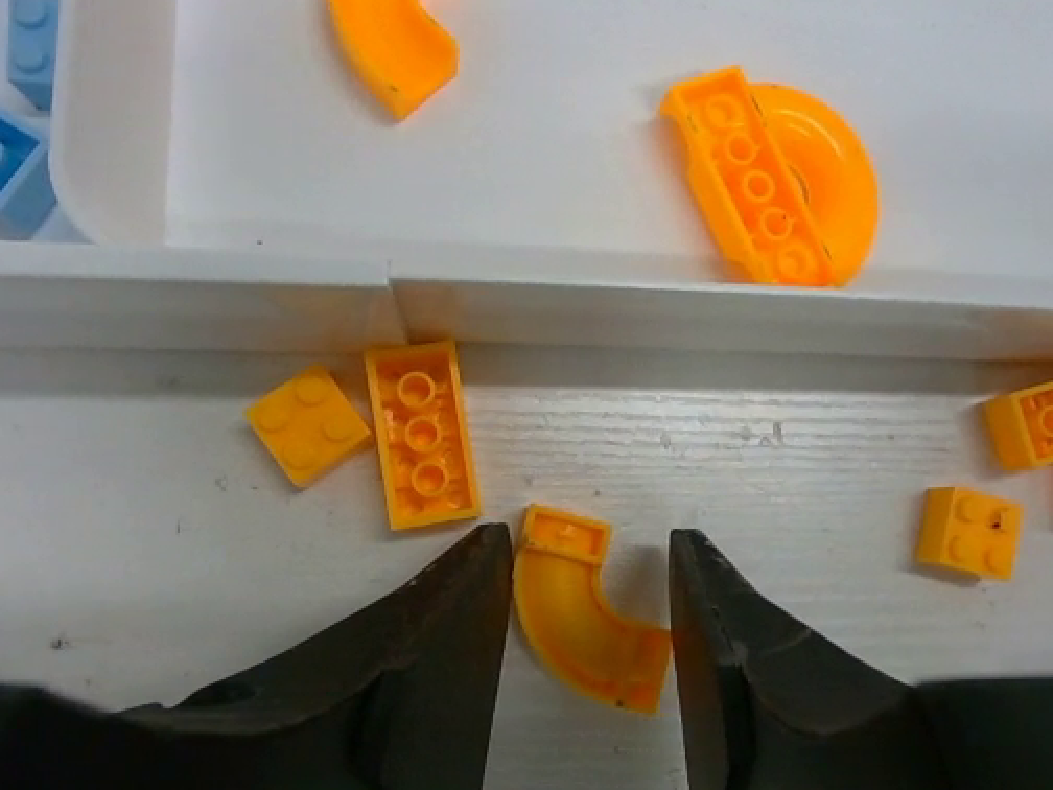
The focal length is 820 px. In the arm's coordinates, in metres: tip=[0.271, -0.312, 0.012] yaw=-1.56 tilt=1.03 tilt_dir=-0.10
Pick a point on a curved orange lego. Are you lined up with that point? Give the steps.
Curved orange lego: at (588, 617)
Where the gripper would land, going straight down: (597, 546)
Offset right in the image ~ -0.001 m
Offset up in the image ~ -0.013 m
Image right, in the arm's axes = (cos(yaw), sin(yaw)) = (cos(-1.56), sin(-1.56)) = (0.011, -1.000)
Image up, in the arm's axes = (-sin(yaw), cos(yaw)) = (1.000, 0.011)
Move = offset right * image right + offset up * image up = -0.001 * (0.011, -1.000) + (-0.013) * (1.000, 0.011) = (-0.013, 0.001) m
Target = tip + move = (0.271, -0.312) + (-0.013, 0.001) = (0.258, -0.311) m
Length of the move = sqrt((-0.013)**2 + 0.001**2) = 0.013 m
Lined up (within 0.02 m)? 0.013 < 0.02, so yes
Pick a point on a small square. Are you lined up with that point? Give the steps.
Small square: at (308, 423)
Where the gripper would land, going straight down: (597, 546)
Offset right in the image ~ -0.052 m
Offset up in the image ~ 0.022 m
Image right, in the arm's axes = (cos(yaw), sin(yaw)) = (cos(-1.56), sin(-1.56)) = (0.011, -1.000)
Image up, in the arm's axes = (-sin(yaw), cos(yaw)) = (1.000, 0.011)
Move = offset right * image right + offset up * image up = -0.052 * (0.011, -1.000) + 0.022 * (1.000, 0.011) = (0.021, 0.052) m
Target = tip + move = (0.271, -0.312) + (0.021, 0.052) = (0.292, -0.260) m
Length of the move = sqrt(0.021**2 + 0.052**2) = 0.056 m
Lined up (within 0.02 m)? 0.056 >= 0.02, so no
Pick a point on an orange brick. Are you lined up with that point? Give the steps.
Orange brick: at (425, 431)
Where the gripper would land, going straight down: (597, 546)
Offset right in the image ~ -0.032 m
Offset up in the image ~ 0.020 m
Image right, in the arm's axes = (cos(yaw), sin(yaw)) = (cos(-1.56), sin(-1.56)) = (0.011, -1.000)
Image up, in the arm's axes = (-sin(yaw), cos(yaw)) = (1.000, 0.011)
Move = offset right * image right + offset up * image up = -0.032 * (0.011, -1.000) + 0.020 * (1.000, 0.011) = (0.020, 0.032) m
Target = tip + move = (0.271, -0.312) + (0.020, 0.032) = (0.291, -0.280) m
Length of the move = sqrt(0.020**2 + 0.032**2) = 0.038 m
Lined up (within 0.02 m)? 0.038 >= 0.02, so no
